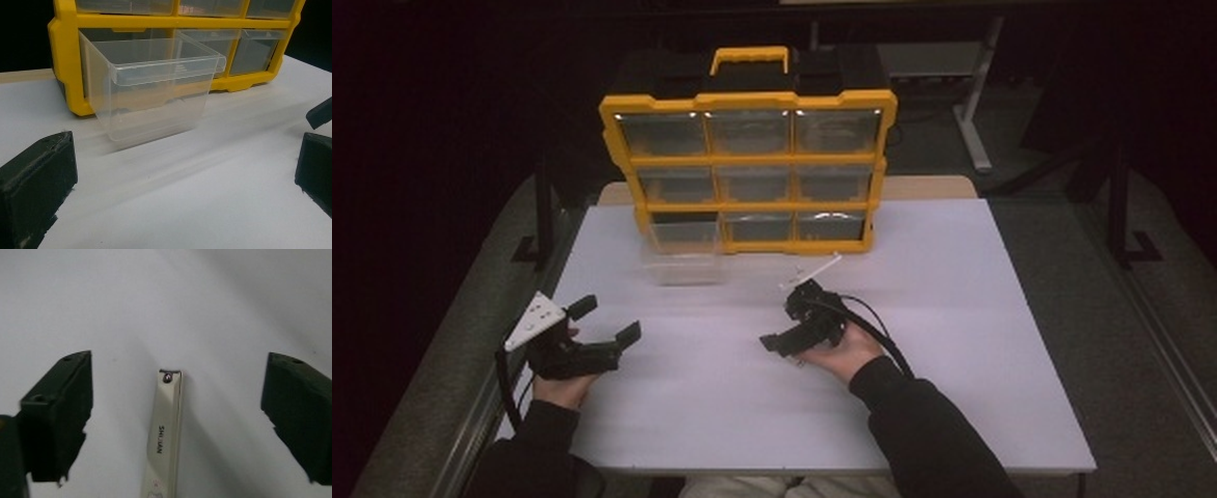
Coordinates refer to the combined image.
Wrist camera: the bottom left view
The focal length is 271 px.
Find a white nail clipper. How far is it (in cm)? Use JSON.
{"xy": [166, 436], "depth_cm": 13.1}
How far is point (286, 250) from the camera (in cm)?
16.2
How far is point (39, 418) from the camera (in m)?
0.07
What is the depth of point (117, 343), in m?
0.16
